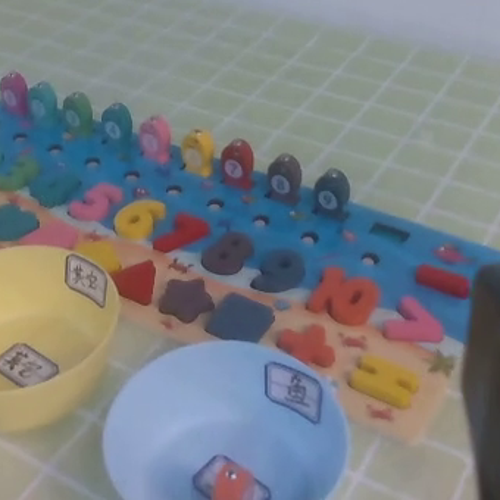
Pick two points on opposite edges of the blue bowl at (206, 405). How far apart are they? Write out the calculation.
Actual span ≈ 12.0 cm
Edge pixels: (106, 420), (346, 420)
Span in the image = 346 - 106 = 240 px
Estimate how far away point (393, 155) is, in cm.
71.7
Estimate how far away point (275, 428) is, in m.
0.49
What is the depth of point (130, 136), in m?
0.72
